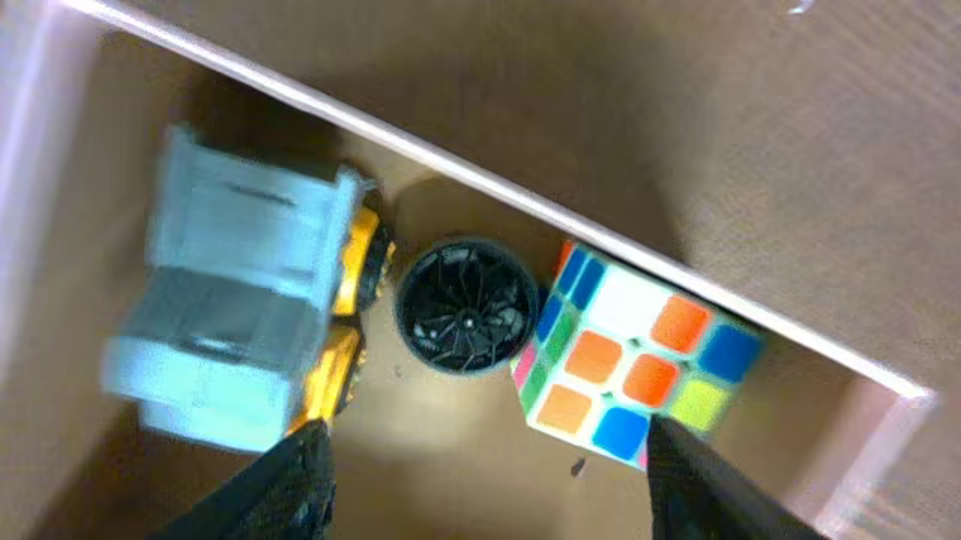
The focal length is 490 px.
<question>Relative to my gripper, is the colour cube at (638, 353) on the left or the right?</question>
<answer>right</answer>
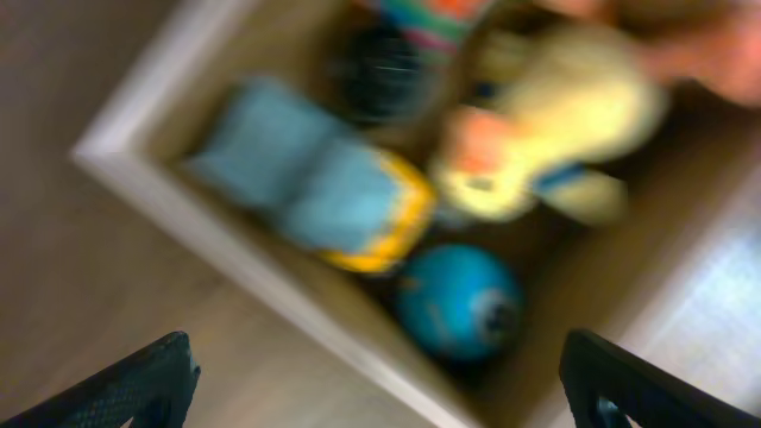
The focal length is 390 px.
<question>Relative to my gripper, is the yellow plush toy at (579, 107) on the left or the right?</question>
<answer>right</answer>
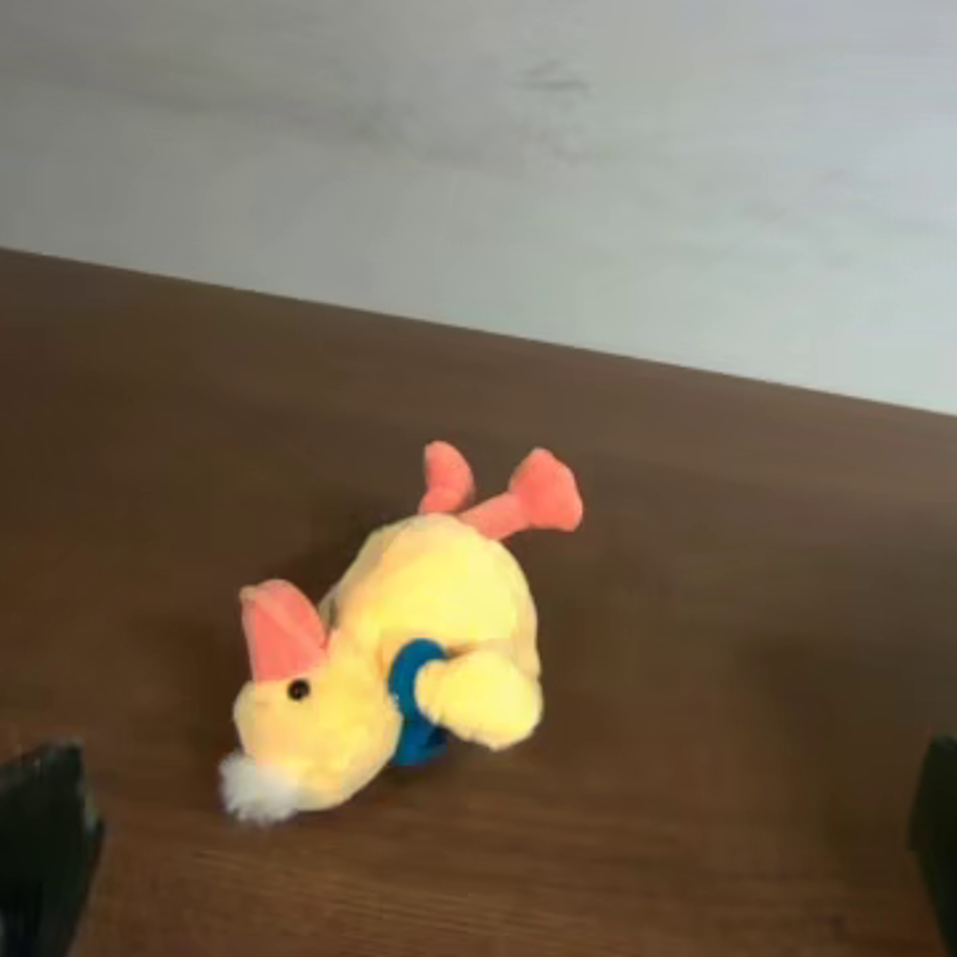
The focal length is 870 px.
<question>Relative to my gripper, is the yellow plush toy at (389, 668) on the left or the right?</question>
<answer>left</answer>
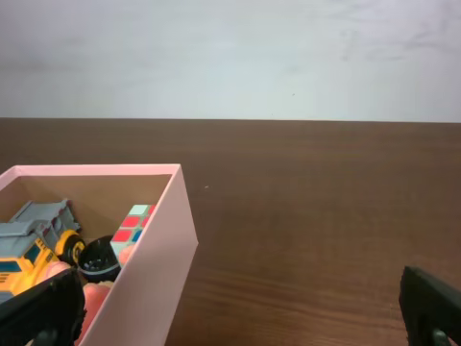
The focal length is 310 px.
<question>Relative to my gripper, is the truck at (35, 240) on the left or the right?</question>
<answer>left</answer>
